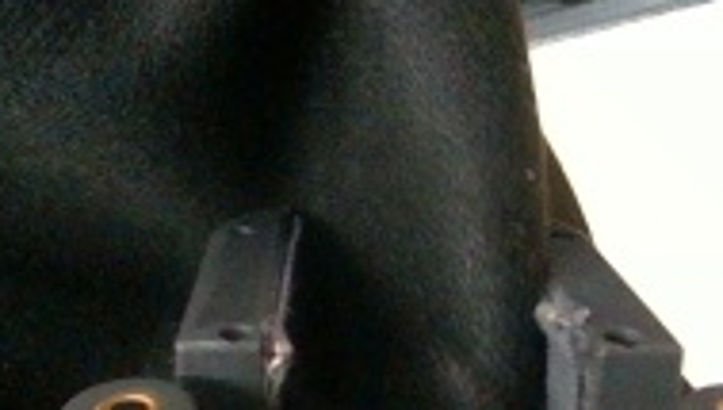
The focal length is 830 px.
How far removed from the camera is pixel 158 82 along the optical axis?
0.106 m

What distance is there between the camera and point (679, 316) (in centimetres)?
35.7

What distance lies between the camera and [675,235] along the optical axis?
380mm

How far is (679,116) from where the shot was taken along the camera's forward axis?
416mm

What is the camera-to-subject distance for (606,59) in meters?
0.475

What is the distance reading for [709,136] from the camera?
0.397 metres

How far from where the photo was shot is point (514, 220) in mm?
87
